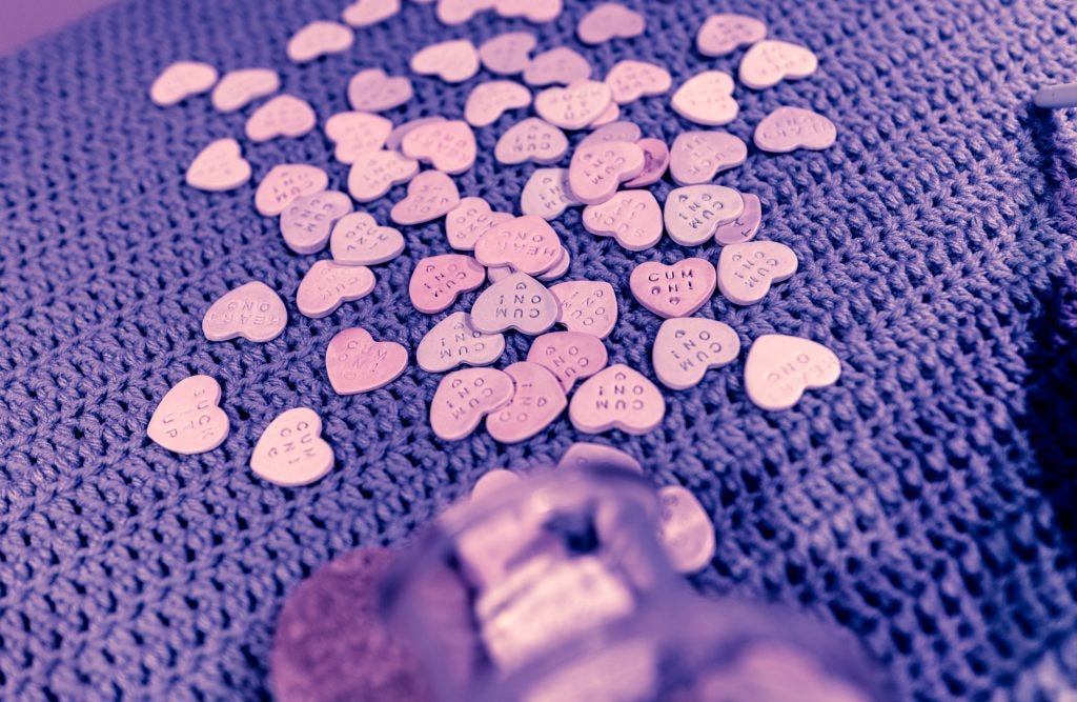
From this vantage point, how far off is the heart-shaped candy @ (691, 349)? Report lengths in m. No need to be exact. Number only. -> 0.23
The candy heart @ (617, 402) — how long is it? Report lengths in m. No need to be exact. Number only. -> 0.02
